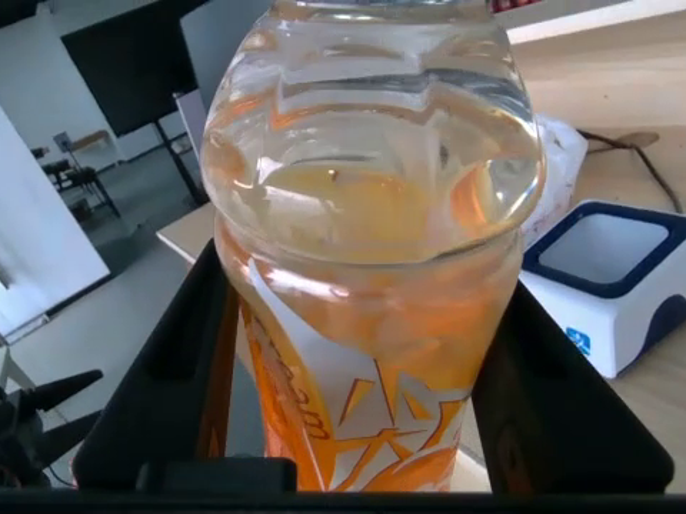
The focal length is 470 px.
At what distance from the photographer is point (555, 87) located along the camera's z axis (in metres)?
0.709

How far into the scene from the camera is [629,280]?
322 mm

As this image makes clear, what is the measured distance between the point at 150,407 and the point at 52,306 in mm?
3710

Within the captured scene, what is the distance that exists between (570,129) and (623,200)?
0.094 metres

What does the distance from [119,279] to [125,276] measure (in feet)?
0.160

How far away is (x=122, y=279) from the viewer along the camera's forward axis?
3.495 meters

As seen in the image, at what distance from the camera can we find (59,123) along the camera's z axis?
4356mm

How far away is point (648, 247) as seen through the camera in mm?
339

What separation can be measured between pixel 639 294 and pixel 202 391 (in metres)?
0.321

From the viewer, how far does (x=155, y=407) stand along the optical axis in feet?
0.240

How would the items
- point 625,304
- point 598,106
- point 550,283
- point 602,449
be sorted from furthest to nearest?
point 598,106 > point 550,283 > point 625,304 > point 602,449

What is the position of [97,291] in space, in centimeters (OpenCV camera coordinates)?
(-187.2, 26.9, 345.5)

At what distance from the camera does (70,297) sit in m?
3.237

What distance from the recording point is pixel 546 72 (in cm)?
70.5

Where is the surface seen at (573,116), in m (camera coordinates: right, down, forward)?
(0.333, -0.205, 0.707)

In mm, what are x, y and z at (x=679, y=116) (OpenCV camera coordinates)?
(409, -172, 602)

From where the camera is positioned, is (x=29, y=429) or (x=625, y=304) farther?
(x=29, y=429)

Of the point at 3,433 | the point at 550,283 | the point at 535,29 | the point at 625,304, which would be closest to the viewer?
the point at 625,304

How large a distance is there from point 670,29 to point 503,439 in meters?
0.655

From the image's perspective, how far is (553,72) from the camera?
69.8 cm

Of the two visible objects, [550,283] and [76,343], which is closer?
[550,283]

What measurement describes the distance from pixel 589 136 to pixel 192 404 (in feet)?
2.360

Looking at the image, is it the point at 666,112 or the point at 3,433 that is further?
the point at 666,112
